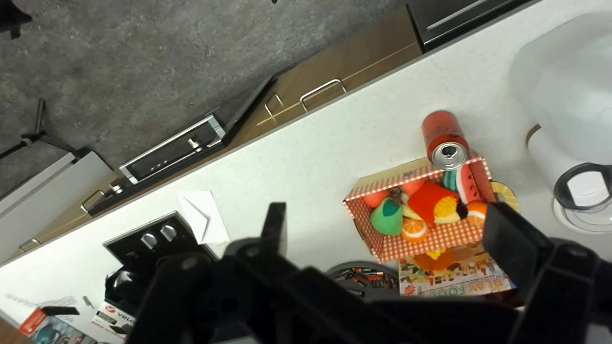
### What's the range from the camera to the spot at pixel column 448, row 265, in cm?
79.3 cm

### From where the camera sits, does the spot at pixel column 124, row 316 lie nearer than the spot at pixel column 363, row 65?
no

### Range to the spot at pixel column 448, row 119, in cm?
64.7 cm

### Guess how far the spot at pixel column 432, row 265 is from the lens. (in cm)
81.1 cm

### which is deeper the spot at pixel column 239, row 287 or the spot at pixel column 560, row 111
the spot at pixel column 560, row 111

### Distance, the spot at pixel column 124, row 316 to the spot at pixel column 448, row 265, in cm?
97.3 cm

